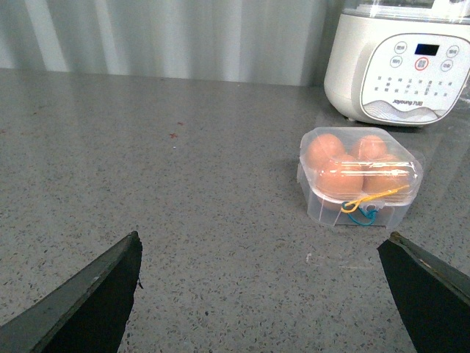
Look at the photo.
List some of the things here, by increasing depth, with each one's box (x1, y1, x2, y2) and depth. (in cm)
1. clear plastic container: [297, 127, 422, 228], 25.9 cm
2. white rice cooker: [325, 0, 470, 126], 42.9 cm

